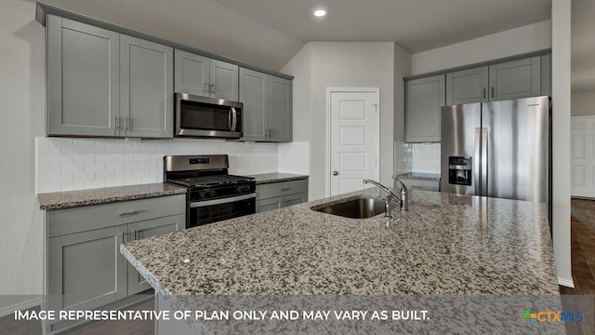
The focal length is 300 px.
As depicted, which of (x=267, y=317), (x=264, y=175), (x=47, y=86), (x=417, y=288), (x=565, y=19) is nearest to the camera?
(x=267, y=317)

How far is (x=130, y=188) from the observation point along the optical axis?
261cm

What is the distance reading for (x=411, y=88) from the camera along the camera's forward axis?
4.01m

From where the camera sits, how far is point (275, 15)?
3160mm

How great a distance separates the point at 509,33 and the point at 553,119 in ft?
4.66

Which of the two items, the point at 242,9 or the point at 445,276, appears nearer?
the point at 445,276

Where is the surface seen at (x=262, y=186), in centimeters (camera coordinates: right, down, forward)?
(-39, 21, 333)

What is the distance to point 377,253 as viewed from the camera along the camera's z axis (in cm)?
98

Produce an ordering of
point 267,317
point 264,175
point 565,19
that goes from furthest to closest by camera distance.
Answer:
point 264,175, point 565,19, point 267,317

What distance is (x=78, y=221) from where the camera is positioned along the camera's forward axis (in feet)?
6.63

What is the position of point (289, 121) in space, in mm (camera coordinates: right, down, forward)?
(-108, -630, 4051)

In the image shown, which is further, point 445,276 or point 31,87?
point 31,87

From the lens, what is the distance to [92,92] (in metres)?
2.30

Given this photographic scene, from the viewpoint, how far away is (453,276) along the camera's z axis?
0.81m

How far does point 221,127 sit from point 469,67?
300cm

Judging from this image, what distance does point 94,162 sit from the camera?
2594mm

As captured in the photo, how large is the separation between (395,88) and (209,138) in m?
2.43

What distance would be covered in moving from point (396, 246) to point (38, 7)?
2.79 meters

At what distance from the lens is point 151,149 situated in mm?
2965

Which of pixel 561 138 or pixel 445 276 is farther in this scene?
pixel 561 138

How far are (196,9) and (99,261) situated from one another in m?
2.33

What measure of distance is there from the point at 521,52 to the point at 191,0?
12.0 feet

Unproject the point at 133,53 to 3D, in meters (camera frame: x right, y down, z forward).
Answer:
(-1.39, -0.97, 2.51)
